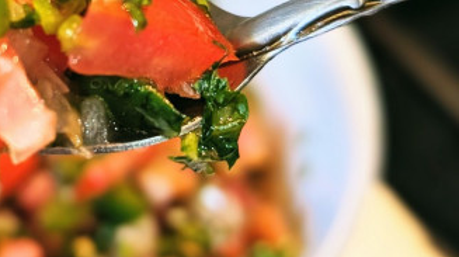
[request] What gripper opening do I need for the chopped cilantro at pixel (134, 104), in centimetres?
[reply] ~0.7cm
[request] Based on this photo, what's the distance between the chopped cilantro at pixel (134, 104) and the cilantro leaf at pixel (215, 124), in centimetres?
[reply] ~1.1cm
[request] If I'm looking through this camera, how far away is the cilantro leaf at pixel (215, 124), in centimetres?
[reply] ~17.2cm
